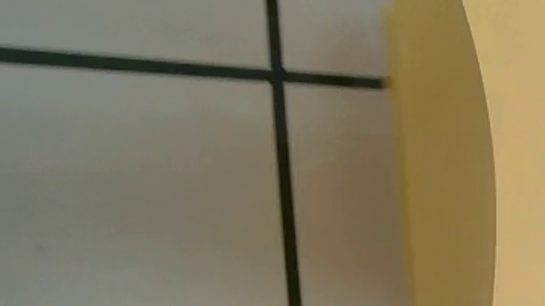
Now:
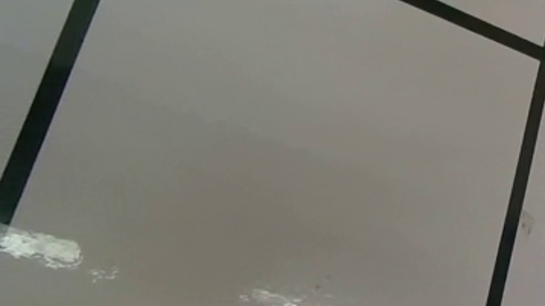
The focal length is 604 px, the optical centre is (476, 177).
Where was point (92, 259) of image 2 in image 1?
out of view
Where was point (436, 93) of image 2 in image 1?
out of view
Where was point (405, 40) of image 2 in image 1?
out of view
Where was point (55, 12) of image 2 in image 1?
out of view
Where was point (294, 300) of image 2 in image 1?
out of view
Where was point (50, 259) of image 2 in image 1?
out of view
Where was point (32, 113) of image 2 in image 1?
out of view
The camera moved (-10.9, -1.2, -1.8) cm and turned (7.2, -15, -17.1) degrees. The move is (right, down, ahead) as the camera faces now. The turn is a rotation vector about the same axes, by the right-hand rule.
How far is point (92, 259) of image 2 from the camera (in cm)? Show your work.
Match in image 1: out of view, so can't triangulate
Depth ≈ 11.1 cm
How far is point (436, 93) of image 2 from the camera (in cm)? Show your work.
Match in image 1: out of view, so can't triangulate
Depth ≈ 14.4 cm
